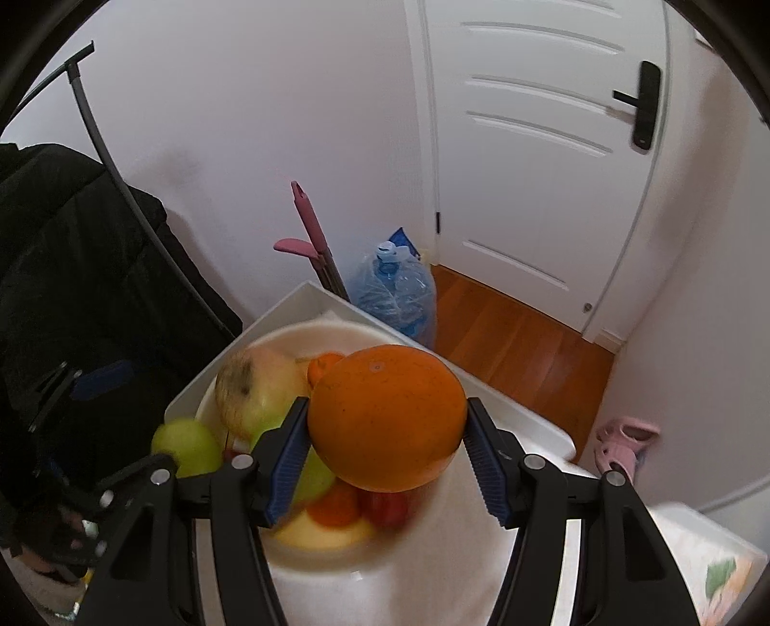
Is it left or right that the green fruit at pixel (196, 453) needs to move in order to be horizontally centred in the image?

right

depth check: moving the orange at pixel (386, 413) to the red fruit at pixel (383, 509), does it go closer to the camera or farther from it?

farther

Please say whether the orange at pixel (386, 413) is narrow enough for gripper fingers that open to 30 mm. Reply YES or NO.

NO

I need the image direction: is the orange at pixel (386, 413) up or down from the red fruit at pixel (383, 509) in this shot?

up

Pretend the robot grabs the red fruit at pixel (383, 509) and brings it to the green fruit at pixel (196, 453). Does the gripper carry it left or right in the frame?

left

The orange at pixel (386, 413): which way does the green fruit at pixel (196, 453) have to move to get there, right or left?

right

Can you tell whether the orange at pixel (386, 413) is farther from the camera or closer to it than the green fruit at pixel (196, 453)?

closer

